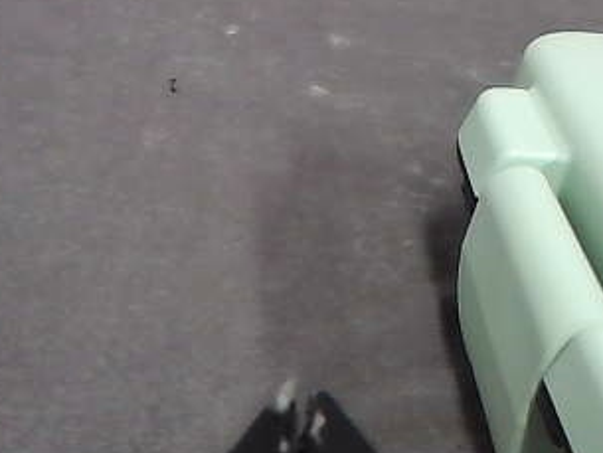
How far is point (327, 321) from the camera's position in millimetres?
316

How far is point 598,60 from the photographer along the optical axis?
0.317 meters

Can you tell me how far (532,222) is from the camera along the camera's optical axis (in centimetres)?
25.5

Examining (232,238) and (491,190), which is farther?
(232,238)

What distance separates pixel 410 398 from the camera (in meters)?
0.291

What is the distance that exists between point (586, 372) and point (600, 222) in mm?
62

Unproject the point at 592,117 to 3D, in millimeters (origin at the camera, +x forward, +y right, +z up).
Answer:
(282, 91, 34)

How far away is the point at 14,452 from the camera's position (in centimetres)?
25.3

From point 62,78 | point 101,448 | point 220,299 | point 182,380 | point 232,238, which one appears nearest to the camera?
point 101,448

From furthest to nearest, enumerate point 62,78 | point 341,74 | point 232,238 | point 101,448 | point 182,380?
point 341,74 > point 62,78 > point 232,238 > point 182,380 > point 101,448

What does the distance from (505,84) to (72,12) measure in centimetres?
24.8

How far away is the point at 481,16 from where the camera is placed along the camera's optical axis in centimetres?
58.9

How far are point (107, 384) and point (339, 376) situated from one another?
74 millimetres

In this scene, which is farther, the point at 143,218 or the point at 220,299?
the point at 143,218

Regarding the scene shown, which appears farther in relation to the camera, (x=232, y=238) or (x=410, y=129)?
(x=410, y=129)

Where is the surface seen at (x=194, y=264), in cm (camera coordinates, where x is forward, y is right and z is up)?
(33.3, -4.0, -1.4)

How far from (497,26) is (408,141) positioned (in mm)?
185

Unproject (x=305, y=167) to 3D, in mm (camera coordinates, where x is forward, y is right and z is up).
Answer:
(402, 2, 27)

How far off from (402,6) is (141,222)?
0.302 meters

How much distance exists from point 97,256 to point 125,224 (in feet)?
0.075

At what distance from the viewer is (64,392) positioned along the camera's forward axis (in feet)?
0.899

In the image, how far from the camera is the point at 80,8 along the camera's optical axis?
51.1 cm

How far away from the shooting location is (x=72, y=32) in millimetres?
484
